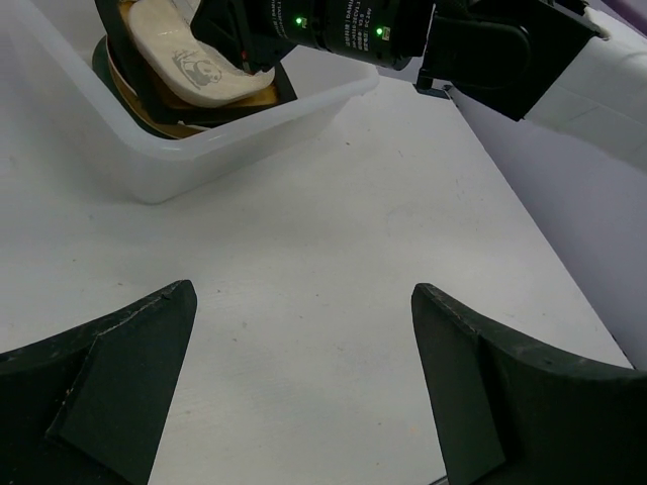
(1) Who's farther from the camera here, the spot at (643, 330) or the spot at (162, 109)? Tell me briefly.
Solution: the spot at (643, 330)
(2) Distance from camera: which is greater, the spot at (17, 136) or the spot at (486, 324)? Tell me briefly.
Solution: The spot at (17, 136), I'd say.
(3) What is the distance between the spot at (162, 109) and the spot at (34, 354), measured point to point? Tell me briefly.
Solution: Close to 14.2 in.
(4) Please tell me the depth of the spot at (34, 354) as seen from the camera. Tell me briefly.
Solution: Roughly 3.1 in.
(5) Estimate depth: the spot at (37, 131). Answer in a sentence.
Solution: I'd estimate 16.6 in.
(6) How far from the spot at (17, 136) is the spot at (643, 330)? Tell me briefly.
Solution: About 38.4 in, straight-line.
